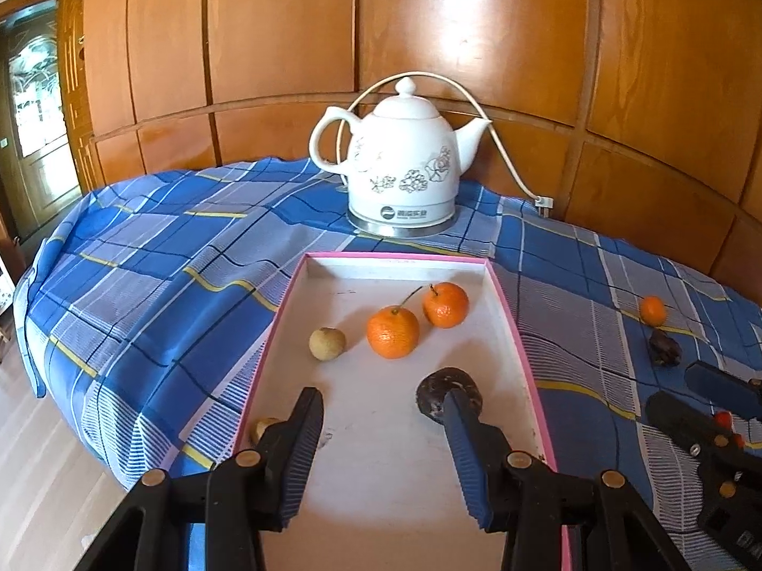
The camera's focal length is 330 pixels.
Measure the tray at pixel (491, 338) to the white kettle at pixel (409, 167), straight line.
around 0.213 m
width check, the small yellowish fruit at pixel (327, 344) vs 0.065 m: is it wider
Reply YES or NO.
NO
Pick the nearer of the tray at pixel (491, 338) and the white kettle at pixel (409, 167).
the tray
